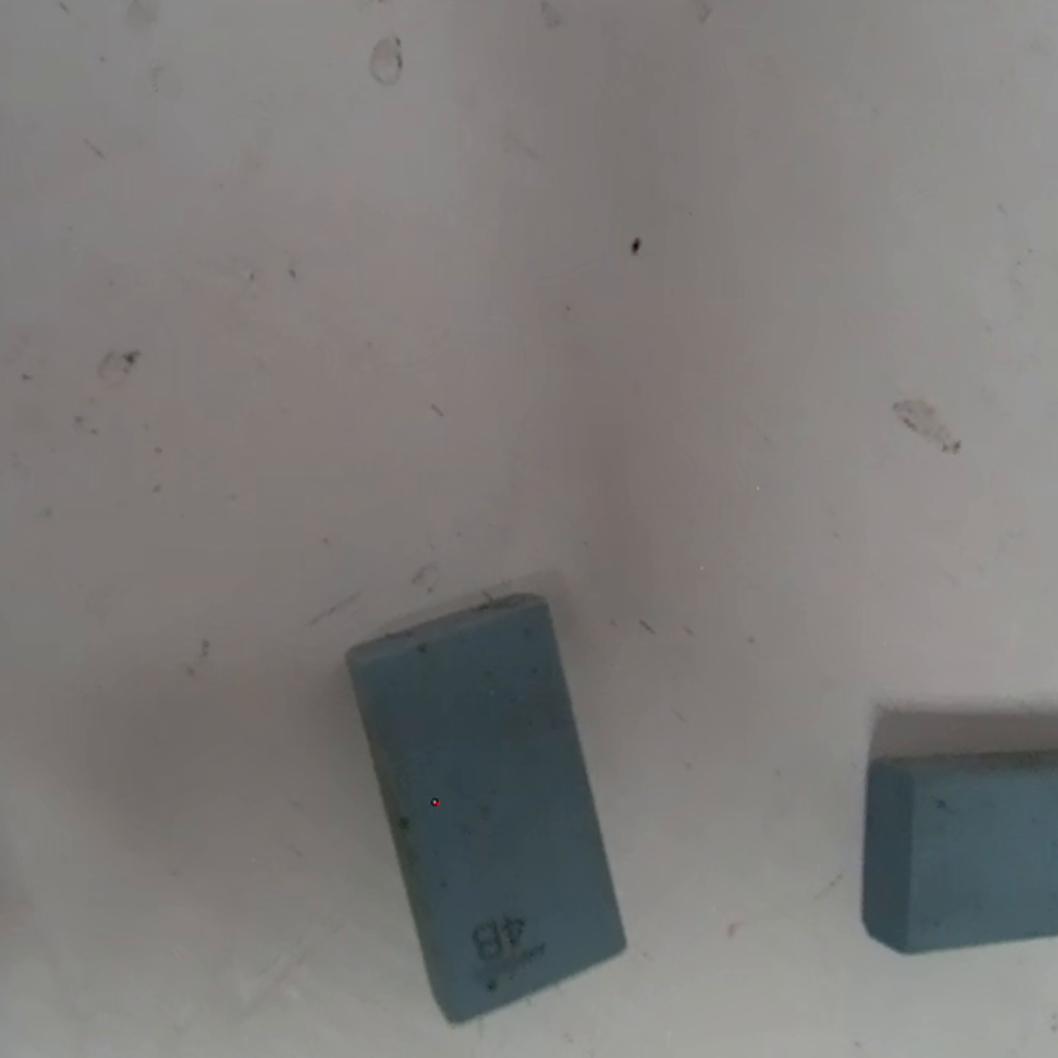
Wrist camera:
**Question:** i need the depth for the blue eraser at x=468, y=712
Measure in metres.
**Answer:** It's about 0.123 m away.

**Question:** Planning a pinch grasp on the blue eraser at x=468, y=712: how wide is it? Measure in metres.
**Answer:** 0.025 m wide.

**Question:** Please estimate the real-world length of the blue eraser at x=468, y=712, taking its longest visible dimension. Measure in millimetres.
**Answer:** It's about 45 mm long.

